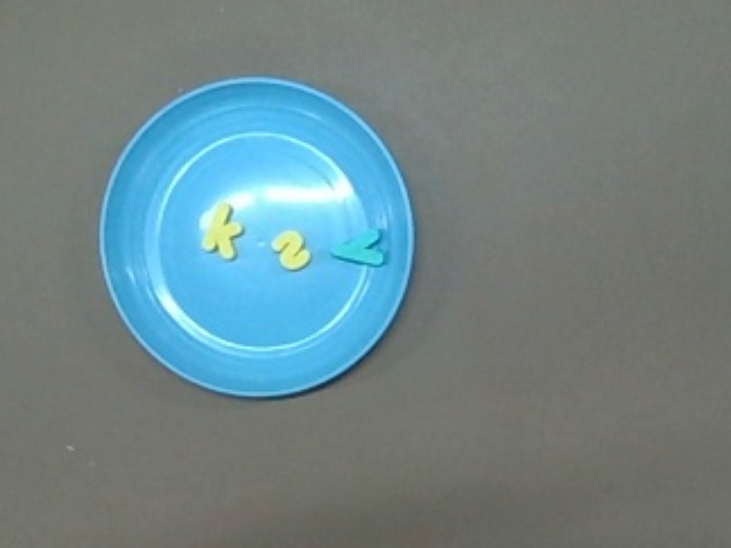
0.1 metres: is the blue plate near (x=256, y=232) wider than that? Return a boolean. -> true
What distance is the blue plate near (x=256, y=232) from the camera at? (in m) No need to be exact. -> The depth is 0.57 metres.
